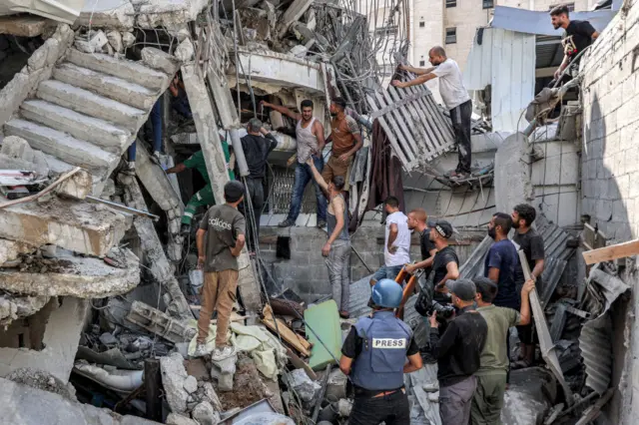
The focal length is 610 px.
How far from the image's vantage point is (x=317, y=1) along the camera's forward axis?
12.2 metres

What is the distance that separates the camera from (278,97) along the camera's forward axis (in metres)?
10.5

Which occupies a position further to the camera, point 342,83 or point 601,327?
point 342,83

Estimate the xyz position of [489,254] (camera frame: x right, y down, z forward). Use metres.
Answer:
(1.82, 0.45, 6.50)

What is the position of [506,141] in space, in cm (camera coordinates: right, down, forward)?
(281, -107, 914)

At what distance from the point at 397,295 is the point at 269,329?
3.09 m

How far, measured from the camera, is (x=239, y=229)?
18.4ft

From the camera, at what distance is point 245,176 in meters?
8.17

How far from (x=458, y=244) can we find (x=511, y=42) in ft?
22.3

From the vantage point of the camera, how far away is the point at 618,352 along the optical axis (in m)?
5.58

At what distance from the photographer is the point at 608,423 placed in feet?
19.1

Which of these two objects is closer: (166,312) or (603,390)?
(603,390)

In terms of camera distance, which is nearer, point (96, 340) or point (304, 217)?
point (96, 340)

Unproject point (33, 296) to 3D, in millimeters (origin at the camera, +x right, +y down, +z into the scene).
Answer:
(-2014, 594, 4281)

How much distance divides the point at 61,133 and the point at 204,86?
1881 millimetres

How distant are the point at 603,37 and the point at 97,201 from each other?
6.36 metres

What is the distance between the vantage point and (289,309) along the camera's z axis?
314 inches

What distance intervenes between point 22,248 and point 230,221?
198 cm

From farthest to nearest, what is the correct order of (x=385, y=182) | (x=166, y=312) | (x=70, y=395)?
(x=385, y=182) > (x=166, y=312) > (x=70, y=395)

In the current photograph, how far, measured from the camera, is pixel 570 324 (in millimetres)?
7457

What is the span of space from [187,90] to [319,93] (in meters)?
3.95

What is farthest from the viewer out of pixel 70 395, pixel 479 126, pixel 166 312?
pixel 479 126

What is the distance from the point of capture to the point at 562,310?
24.5 feet
